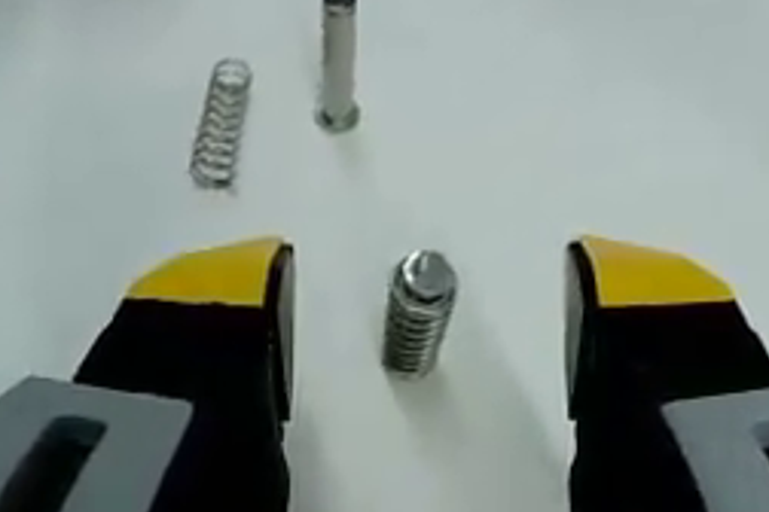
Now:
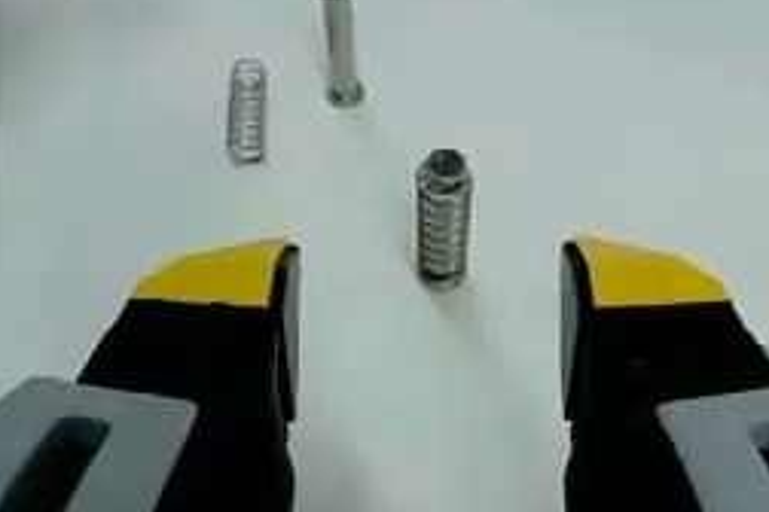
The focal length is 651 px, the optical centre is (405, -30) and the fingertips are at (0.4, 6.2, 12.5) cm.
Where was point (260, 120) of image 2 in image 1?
[238, 134]
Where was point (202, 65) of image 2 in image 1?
[186, 54]
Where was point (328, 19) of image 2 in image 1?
[326, 37]
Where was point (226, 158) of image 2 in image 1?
[190, 179]
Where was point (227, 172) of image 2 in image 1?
[189, 194]
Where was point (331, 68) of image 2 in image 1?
[324, 87]
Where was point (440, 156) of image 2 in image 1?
[424, 262]
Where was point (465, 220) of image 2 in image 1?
[441, 327]
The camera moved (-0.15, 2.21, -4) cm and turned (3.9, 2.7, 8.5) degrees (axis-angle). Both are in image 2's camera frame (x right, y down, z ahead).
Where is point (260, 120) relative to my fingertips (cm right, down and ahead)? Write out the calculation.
Same point in image 1: (238, 134)
Lens distortion: small
Without the rotation = (238, 134) rotated by (-3.9, -2.7, -8.5) degrees = (232, 210)
Parallax in y = 210 - 120 = 90 px
Pixels from centre = 210 - (-30) = 240 px
Depth = (focal length * move down - pixels from centre * move ahead) / parallax = (651 * 2.21 - 240 * (-4)) / 90 = (1438.71 - (-960)) / 90 = 2398.71 / 90 = 26.7 cm
Right of the camera ≈ -6.1 cm
Down from the camera ≈ 6.4 cm
Offset = (right, down, depth) - fingertips = (-6.1, 6.4, 26.7) - (0.4, 6.2, 12.5) = (-6.5, 0.2, 14.2) cm
Between the fingers? no
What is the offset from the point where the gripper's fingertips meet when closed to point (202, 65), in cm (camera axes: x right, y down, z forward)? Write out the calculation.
Same point in image 1: (186, 54)
Lens distortion: small
Without the rotation = (186, 54) rotated by (-3.9, -2.7, -8.5) degrees = (167, 136)
Parallax in y = 136 - 65 = 71 px
Pixels from centre = 136 - (-30) = 166 px
Depth = (focal length * move down - pixels from centre * move ahead) / parallax = (651 * 2.21 - 166 * (-4)) / 71 = (1438.71 - (-664)) / 71 = 2102.71 / 71 = 29.6 cm
Right of the camera ≈ -9.6 cm
Down from the camera ≈ 4.5 cm
Offset = (right, down, depth) - fingertips = (-9.6, 4.5, 29.6) - (0.4, 6.2, 12.5) = (-10.0, -1.7, 17.1) cm
Between the fingers? no
